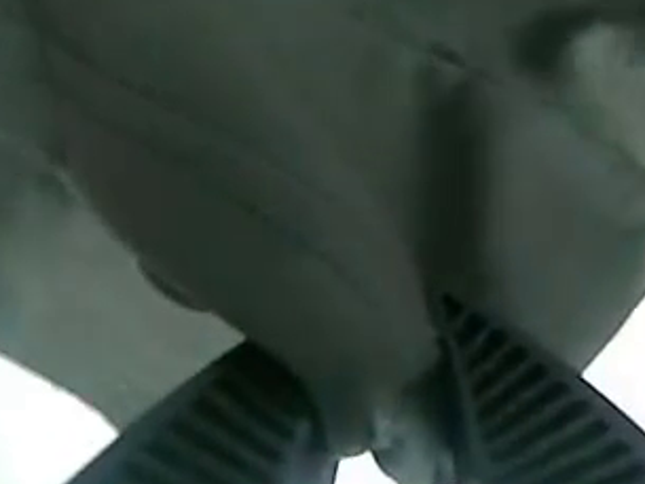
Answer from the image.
Compare the depth of the spot at pixel (x=603, y=9) and the spot at pixel (x=254, y=449); which is closer to the camera? Use a full sentence.
Between the spot at pixel (x=254, y=449) and the spot at pixel (x=603, y=9), the nearer to the camera turns out to be the spot at pixel (x=254, y=449).

Work out how far the spot at pixel (x=244, y=406) is from the camera's viewpoint. No need to be exact. Use a full sentence.
The distance between the lens and the spot at pixel (x=244, y=406) is 11 centimetres.

Which of the spot at pixel (x=123, y=470) and the spot at pixel (x=563, y=83) is at the greater distance from the camera? Use a full sentence.
Looking at the spot at pixel (x=123, y=470) and the spot at pixel (x=563, y=83), the one further back is the spot at pixel (x=563, y=83).

What distance separates the spot at pixel (x=208, y=455) from the camera? No need to be exact. Use a full sentence.
The range from the camera to the spot at pixel (x=208, y=455) is 10 centimetres.

